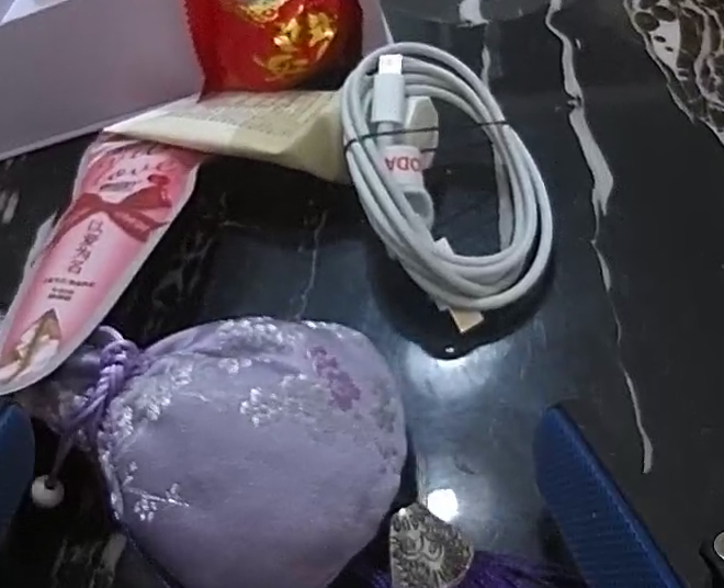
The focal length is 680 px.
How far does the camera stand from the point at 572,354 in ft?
0.516

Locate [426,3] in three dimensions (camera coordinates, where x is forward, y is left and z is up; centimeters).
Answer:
(26.2, -2.9, 11.9)

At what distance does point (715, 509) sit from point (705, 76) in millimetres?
150

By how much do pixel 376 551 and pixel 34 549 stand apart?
0.085 meters

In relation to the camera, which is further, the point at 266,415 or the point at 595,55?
the point at 595,55

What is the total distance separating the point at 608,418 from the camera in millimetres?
146

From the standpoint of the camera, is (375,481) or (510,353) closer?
(375,481)

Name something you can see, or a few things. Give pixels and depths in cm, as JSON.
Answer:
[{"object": "white box", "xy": [36, 89], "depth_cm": 23.1}]

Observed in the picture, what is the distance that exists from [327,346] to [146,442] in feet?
0.133

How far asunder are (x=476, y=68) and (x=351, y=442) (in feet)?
0.511

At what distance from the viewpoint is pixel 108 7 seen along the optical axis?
211 mm

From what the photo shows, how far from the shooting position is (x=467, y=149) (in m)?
0.206

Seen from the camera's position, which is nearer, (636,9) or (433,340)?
(433,340)

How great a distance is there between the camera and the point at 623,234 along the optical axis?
0.175 metres

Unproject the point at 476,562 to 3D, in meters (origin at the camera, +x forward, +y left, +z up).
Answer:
(0.129, -0.024, -0.054)

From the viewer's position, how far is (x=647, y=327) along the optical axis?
15.7cm

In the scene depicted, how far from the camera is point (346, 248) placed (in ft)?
0.625

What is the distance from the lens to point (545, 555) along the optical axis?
0.130 m
